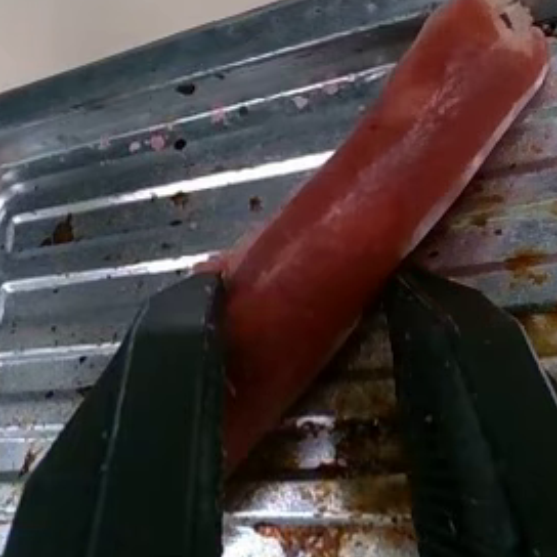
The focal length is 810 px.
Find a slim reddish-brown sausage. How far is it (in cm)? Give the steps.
Position in the image: (302, 285)
Opposite edges: (309, 181), (404, 257)
Size in the image = √((404 − 309)² + (257 − 181)²) = 122 px
Physical size ≈ 1.4 cm
Depth = focal length × physical size / size in the image = 810 × 1.4 / 122 = 9.3 cm
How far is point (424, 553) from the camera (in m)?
0.09
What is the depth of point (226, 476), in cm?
10.5
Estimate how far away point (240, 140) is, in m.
0.12
